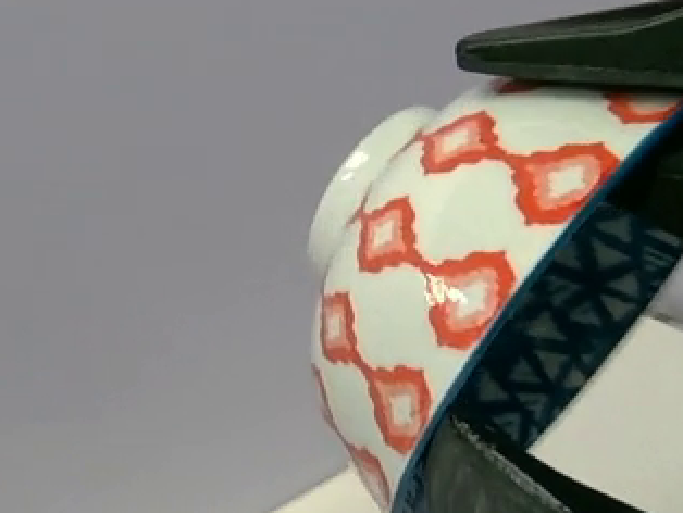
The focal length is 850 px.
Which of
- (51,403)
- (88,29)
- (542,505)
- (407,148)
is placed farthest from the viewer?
(51,403)

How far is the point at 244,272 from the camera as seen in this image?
2.188ft

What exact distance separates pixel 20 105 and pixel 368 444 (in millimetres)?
450

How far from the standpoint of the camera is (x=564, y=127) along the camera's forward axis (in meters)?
0.158

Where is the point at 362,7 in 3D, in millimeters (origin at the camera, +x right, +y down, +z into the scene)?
(13, -183, 653)

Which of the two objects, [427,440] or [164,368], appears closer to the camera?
[427,440]

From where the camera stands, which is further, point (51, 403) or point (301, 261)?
point (301, 261)

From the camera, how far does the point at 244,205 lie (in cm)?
64.9

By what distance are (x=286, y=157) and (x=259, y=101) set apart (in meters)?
0.049

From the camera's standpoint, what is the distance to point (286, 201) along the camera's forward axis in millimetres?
667

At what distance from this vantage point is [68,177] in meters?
0.571

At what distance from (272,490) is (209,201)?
277mm

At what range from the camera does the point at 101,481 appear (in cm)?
65.3

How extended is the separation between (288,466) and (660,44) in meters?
0.646

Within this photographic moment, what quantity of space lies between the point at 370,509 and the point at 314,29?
1.377ft

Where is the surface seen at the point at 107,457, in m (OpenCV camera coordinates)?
(-0.186, 0.160, 0.651)

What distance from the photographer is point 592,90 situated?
161mm

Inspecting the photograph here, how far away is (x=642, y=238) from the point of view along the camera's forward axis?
8.61 inches

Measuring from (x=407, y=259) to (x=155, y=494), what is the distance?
0.581 m

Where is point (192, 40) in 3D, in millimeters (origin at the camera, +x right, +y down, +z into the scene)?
(-103, -149, 590)

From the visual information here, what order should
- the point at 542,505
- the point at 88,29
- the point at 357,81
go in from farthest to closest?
the point at 357,81 → the point at 88,29 → the point at 542,505

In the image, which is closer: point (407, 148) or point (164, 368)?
point (407, 148)

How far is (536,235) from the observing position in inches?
5.84
